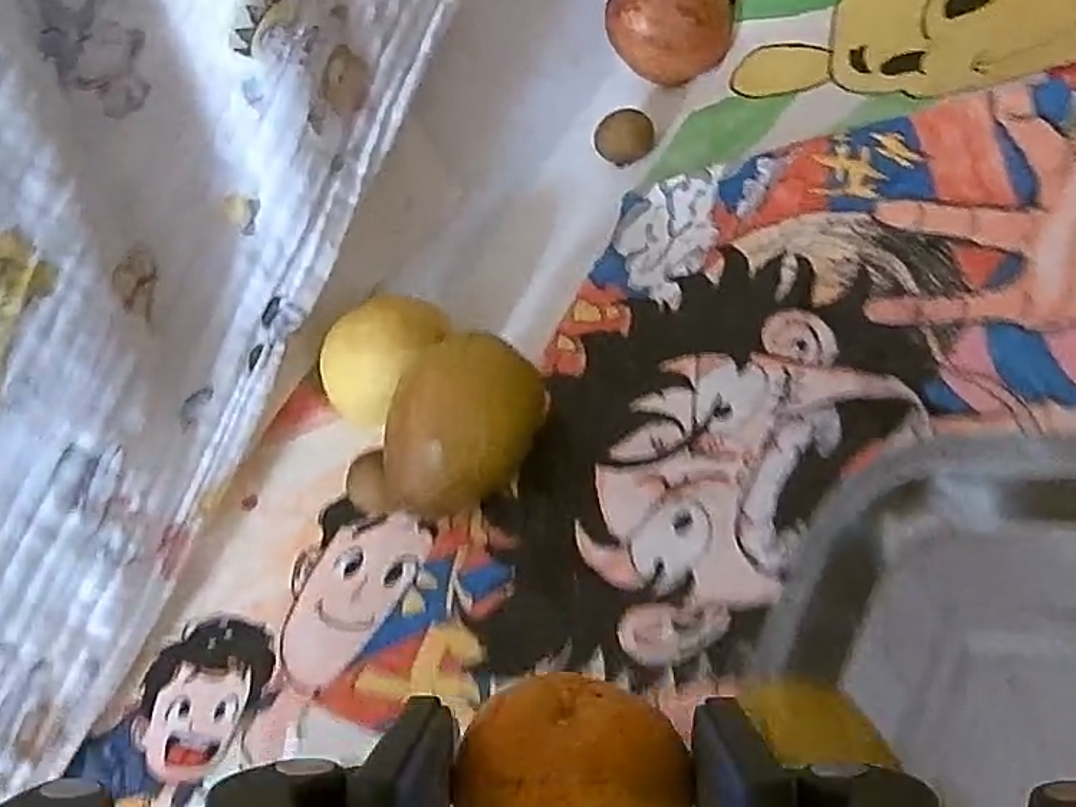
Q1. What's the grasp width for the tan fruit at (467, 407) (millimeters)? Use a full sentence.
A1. The tan fruit at (467, 407) measures 52 millimeters across.

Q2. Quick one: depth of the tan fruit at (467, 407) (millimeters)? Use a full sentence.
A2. The camera is separated from the tan fruit at (467, 407) by 379 millimeters.

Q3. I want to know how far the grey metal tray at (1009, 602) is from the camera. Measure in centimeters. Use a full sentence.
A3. Along the camera's viewing axis, the grey metal tray at (1009, 602) is 25 centimeters out.

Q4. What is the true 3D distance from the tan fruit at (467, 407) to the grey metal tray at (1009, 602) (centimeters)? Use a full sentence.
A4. A straight line from the tan fruit at (467, 407) to the grey metal tray at (1009, 602) would be 20 centimeters long.

